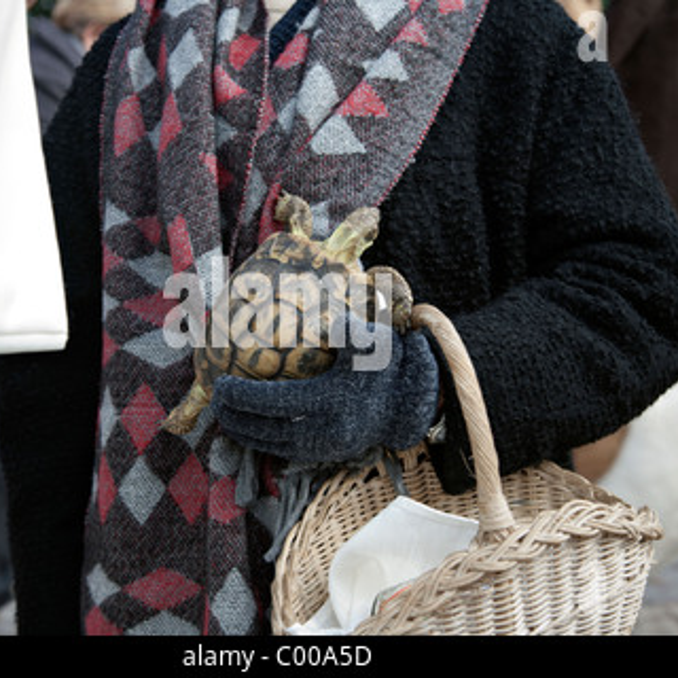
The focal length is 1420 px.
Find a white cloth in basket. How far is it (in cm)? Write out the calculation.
Location: (384, 562)
Edges: (289, 634), (448, 513)
Size in pixels = √((448 - 289)² + (634 - 513)²) = 200 px
Actual size ≈ 17.6 cm
Depth = focal length × actual size / size in pixels = 1420 × 17.6 / 200 = 125.0 cm
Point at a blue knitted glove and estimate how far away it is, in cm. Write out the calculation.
Location: (335, 405)
Edges: (221, 426), (437, 384)
Size in pixels = √((437 - 221)² + (426 - 384)²) = 220 px
Actual size ≈ 18.3 cm
Depth = focal length × actual size / size in pixels = 1420 × 18.3 / 220 = 118.1 cm
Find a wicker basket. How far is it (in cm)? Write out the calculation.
Location: (509, 556)
Edges: (297, 526), (649, 556)
Size in pixels = √((649 - 297)² + (556 - 526)²) = 353 px
Actual size ≈ 28.9 cm
Depth = focal length × actual size / size in pixels = 1420 × 28.9 / 353 = 116.3 cm
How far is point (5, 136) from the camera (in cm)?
92.8
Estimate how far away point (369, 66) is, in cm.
133.0
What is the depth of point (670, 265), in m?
1.296
